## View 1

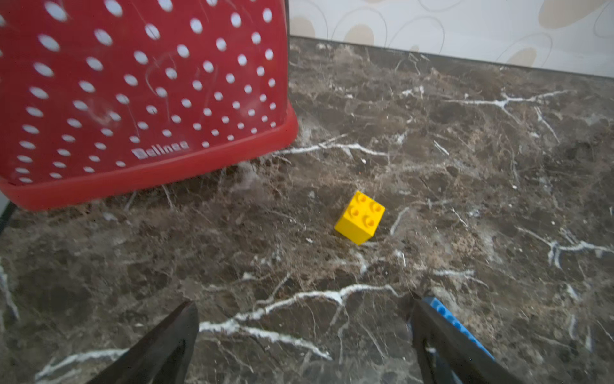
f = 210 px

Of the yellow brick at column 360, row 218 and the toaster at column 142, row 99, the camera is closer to the toaster.
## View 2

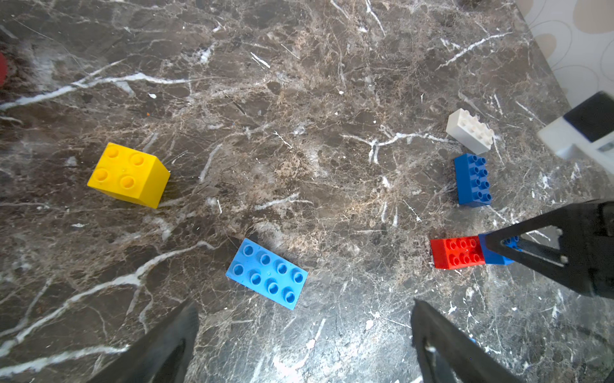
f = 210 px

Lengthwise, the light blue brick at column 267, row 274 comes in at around 6.3 centimetres.
